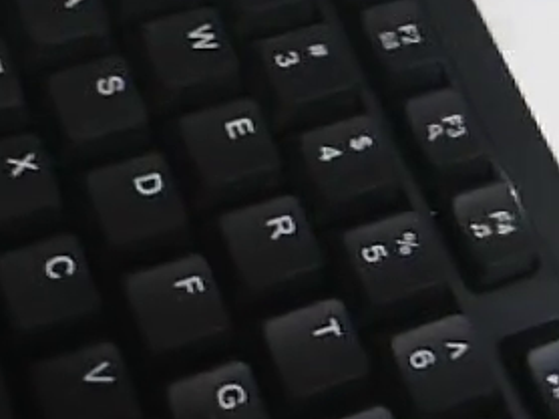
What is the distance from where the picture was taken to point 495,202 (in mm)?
179

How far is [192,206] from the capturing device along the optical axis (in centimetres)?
16.8

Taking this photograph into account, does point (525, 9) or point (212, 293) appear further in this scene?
point (525, 9)

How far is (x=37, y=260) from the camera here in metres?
0.157

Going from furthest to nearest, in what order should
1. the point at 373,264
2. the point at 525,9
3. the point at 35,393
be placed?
1. the point at 525,9
2. the point at 373,264
3. the point at 35,393

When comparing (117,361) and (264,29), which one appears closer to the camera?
(117,361)

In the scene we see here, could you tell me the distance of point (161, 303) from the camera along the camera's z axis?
6.24 inches

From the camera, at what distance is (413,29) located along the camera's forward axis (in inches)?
7.43

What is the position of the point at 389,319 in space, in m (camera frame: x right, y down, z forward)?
(0.018, 0.018, 0.168)

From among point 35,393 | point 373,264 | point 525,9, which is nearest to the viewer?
point 35,393

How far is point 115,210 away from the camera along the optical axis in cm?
16.3

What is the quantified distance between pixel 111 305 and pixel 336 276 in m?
0.039

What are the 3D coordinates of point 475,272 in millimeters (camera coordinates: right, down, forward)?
(33, 11, 174)

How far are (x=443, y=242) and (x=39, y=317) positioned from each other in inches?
2.80

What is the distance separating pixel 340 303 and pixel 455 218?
26mm

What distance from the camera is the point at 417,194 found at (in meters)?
0.179

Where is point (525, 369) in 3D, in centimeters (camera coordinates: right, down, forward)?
(4.0, 2.7, 16.9)

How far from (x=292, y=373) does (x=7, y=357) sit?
0.046m

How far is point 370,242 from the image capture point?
0.561ft

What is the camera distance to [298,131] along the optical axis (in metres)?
0.176

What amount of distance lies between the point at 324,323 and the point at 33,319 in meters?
0.048

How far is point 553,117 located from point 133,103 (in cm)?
9.4
